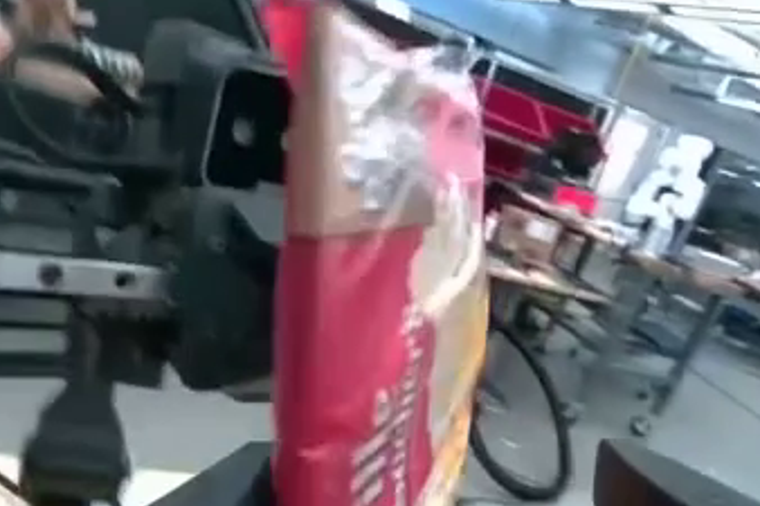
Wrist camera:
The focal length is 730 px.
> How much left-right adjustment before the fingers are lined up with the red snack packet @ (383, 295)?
Left: 8mm.
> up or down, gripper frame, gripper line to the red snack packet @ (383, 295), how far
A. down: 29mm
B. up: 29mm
B. up: 29mm
